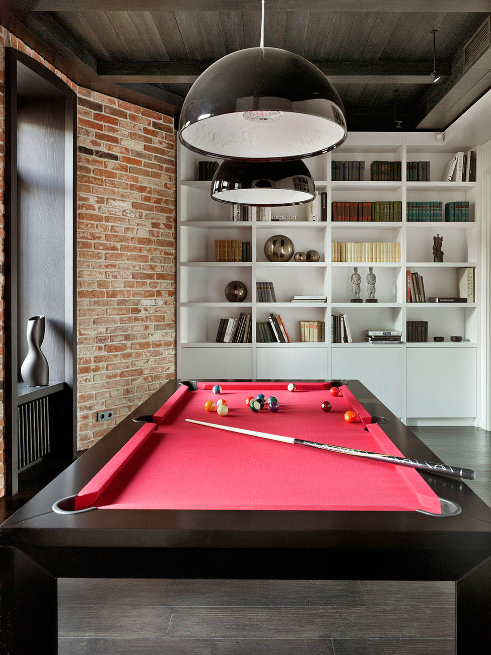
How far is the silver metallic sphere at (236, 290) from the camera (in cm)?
481.2
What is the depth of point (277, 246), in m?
4.82
